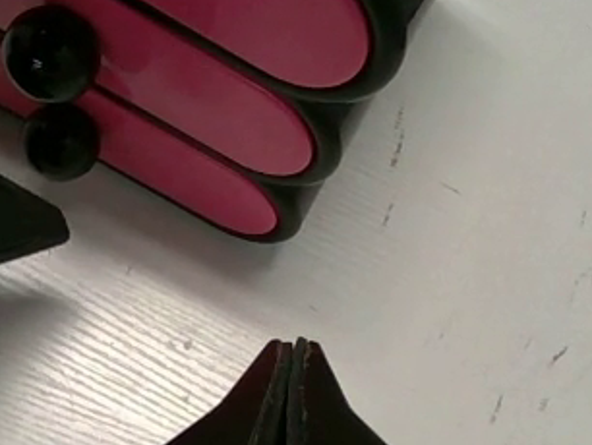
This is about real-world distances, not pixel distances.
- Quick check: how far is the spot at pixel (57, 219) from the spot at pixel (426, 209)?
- Straight line: 18.3 cm.
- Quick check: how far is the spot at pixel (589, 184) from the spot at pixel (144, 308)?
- Straight line: 24.5 cm.
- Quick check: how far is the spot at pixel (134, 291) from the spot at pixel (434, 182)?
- Straight line: 15.8 cm.
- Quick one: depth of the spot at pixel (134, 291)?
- Somewhere near 32.4 cm.
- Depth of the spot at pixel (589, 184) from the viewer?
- 40.6 cm from the camera.
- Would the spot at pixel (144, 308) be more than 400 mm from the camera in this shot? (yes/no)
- No.
